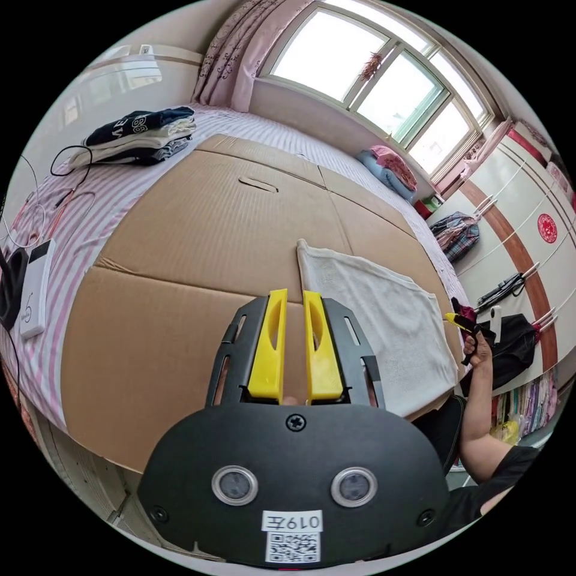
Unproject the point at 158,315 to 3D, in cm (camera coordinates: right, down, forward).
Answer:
(-23.1, 4.0, 24.1)

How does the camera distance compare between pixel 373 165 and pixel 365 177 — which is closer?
pixel 365 177

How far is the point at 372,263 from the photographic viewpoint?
0.560m

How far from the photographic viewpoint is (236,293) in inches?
12.87

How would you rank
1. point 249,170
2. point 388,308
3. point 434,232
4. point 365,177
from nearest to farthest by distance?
point 388,308
point 249,170
point 365,177
point 434,232

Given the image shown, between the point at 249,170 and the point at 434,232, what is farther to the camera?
the point at 434,232

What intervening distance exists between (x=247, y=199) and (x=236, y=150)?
481mm

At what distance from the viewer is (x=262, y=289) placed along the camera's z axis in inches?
13.96

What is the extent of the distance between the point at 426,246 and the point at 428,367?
4.773 ft

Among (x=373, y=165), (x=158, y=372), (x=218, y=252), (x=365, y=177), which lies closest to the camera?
(x=158, y=372)

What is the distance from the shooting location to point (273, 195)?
55.9 cm

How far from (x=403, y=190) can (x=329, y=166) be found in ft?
5.434

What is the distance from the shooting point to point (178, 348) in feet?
0.766

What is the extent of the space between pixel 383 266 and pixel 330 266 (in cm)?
33.4

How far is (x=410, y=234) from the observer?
43.80 inches

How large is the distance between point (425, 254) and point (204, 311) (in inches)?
59.28

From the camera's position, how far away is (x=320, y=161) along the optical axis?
115.8cm

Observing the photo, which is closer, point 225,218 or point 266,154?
point 225,218

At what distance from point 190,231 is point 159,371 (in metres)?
0.308

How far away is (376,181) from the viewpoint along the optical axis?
172.2cm

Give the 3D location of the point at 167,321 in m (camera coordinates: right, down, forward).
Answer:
(-0.213, 0.051, 0.244)

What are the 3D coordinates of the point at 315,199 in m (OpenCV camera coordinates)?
(0.110, -0.409, 0.675)

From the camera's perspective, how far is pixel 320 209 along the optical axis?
64.3 cm
